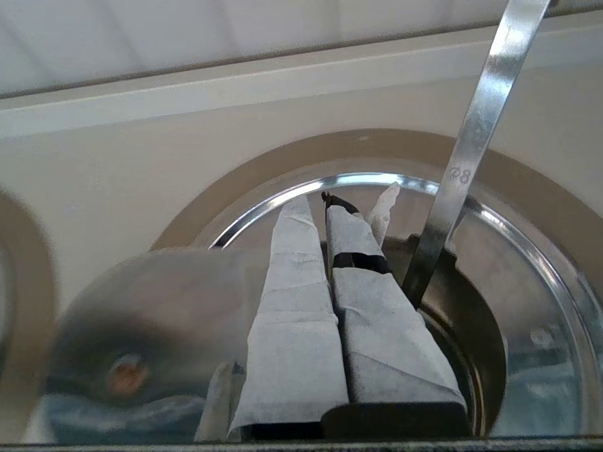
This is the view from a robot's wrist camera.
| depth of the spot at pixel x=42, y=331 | 25.6 centimeters |
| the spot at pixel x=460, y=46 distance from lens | 30.2 centimeters |
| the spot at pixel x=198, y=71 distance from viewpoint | 32.3 centimeters |
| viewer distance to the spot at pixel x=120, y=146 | 33.1 centimeters |
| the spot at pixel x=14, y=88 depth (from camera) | 34.2 centimeters |
